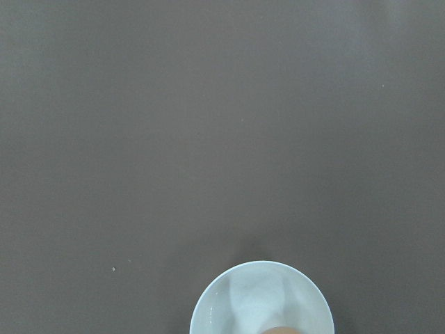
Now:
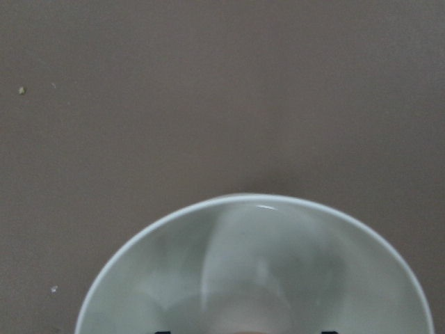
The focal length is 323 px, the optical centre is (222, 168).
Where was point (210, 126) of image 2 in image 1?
[215, 253]
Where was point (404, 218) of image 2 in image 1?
[325, 264]
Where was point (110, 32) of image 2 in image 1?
[149, 223]
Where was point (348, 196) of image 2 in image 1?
[294, 264]
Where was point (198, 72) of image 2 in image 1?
[200, 228]
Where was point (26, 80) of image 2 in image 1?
[115, 263]
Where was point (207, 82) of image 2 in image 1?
[206, 231]
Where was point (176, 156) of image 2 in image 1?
[203, 274]
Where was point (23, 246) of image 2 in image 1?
out of view
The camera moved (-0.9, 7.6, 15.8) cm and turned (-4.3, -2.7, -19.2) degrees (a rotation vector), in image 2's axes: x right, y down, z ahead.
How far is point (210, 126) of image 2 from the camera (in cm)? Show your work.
Match in image 1: (215, 253)
Lens distortion: small
Corrected for the turn = (215, 253) rotated by (4.3, 2.7, 19.2) degrees = (207, 223)
Disparity in y = 223 - 126 = 97 px
Pixels from centre = 223 - 168 = 55 px
Depth = (focal length * move down - pixels from centre * move ahead) / disparity = (323 * 7.6 - 55 * 15.8) / 97 = (2454.8 - 869) / 97 = 1585.8 / 97 = 16.3 cm
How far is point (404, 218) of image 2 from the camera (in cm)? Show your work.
Match in image 1: (325, 264)
Lens distortion: small
Corrected for the turn = (325, 264) rotated by (4.3, 2.7, 19.2) degrees = (306, 270)
Disparity in x = 306 - 404 = -98 px
Pixels from centre = 306 - 222 = 84 px
Depth = (focal length * move right - pixels from centre * move ahead) / disparity = (323 * (-0.9) - 84 * 15.8) / (-98) = (-290.7 - 1327.2) / (-98) = -1617.9 / (-98) = 16.5 cm
